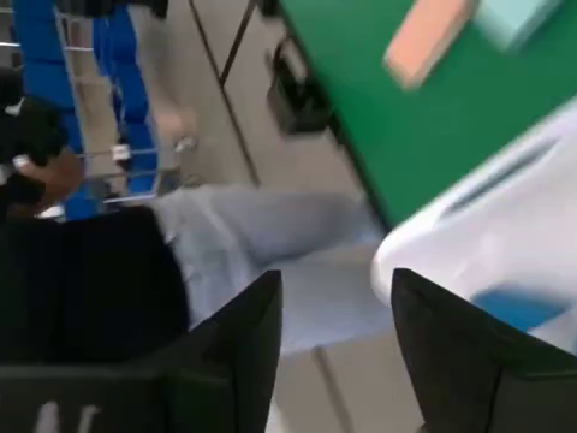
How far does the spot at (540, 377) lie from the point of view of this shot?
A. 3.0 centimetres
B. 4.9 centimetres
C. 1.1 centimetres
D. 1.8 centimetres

B. 4.9 centimetres

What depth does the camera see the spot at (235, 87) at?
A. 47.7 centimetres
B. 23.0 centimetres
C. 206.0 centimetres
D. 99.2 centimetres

C. 206.0 centimetres

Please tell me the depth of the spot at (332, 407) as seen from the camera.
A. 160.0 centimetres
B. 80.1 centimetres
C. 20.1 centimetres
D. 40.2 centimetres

A. 160.0 centimetres

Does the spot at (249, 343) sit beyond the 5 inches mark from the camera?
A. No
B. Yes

A. No

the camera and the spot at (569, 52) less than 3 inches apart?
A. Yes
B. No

B. No

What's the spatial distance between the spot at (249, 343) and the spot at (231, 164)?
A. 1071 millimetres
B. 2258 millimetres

B. 2258 millimetres

